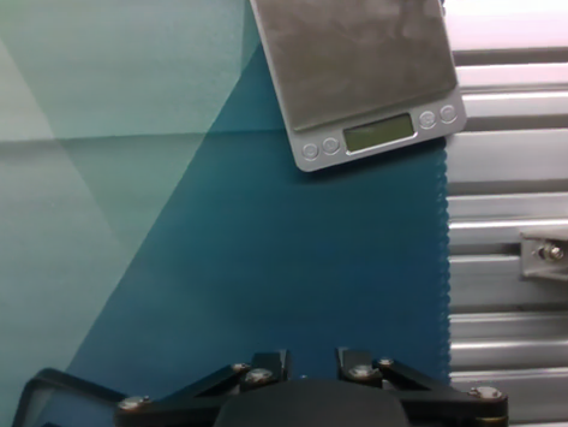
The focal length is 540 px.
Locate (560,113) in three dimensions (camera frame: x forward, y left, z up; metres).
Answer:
(0.325, -0.170, 0.061)

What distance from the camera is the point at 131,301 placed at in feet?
1.150

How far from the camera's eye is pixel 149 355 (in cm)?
35.5

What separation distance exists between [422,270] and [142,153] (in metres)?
0.188

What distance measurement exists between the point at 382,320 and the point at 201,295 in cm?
11.7

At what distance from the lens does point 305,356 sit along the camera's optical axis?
351mm

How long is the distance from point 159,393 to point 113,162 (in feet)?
0.491

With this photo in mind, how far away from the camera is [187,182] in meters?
0.338

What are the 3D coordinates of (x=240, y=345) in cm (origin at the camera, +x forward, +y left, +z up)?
(35.2, 2.8, -8.5)

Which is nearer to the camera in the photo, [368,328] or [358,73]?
[358,73]

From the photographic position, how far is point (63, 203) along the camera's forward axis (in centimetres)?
34.4

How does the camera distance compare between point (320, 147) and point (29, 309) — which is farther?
point (29, 309)

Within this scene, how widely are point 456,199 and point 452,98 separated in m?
0.064

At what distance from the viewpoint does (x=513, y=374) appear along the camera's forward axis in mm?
349

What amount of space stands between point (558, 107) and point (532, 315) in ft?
0.436

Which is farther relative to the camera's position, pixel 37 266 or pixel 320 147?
pixel 37 266

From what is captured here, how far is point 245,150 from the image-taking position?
33.4cm

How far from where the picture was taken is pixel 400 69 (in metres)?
0.309

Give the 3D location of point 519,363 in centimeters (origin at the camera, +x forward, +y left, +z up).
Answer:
(34.8, -15.4, -9.8)

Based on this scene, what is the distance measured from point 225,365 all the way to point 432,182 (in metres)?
0.176

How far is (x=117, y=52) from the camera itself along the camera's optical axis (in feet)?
1.081
